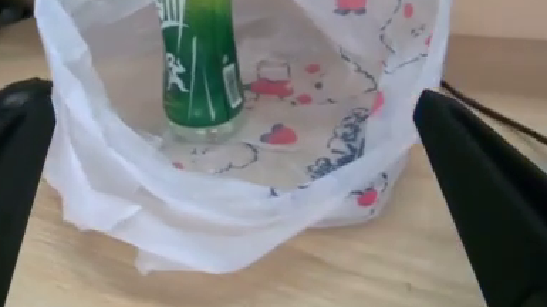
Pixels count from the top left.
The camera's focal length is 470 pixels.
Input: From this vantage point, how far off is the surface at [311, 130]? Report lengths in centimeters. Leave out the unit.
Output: 39.3
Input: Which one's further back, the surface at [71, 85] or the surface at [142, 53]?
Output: surface at [142, 53]
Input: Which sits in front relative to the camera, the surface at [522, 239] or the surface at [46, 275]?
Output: surface at [522, 239]
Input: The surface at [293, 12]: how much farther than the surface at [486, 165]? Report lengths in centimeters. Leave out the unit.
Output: 33.0
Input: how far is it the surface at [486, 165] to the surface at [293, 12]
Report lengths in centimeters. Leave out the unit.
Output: 35.7
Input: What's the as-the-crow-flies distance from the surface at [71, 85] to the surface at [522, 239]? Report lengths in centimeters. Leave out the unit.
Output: 26.8
